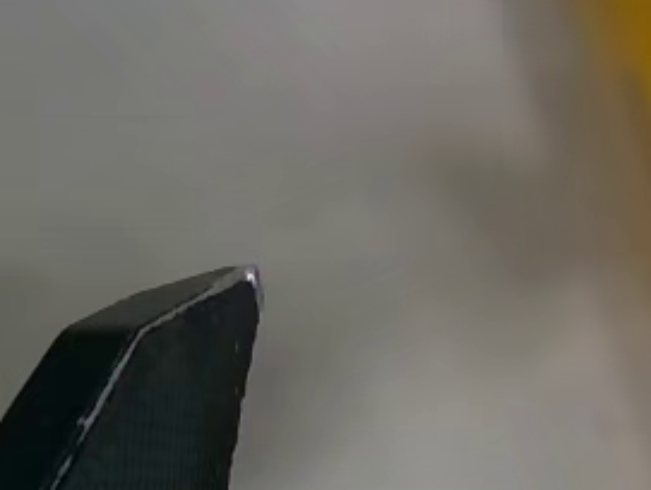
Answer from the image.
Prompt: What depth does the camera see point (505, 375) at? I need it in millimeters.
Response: 138 millimeters

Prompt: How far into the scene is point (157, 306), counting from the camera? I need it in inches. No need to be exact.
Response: 3 inches

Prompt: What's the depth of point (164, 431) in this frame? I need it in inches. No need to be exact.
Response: 3 inches

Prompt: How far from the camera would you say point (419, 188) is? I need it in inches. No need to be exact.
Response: 5 inches

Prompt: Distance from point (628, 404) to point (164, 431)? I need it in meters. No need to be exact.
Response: 0.08 meters

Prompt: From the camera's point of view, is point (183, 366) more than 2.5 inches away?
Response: yes

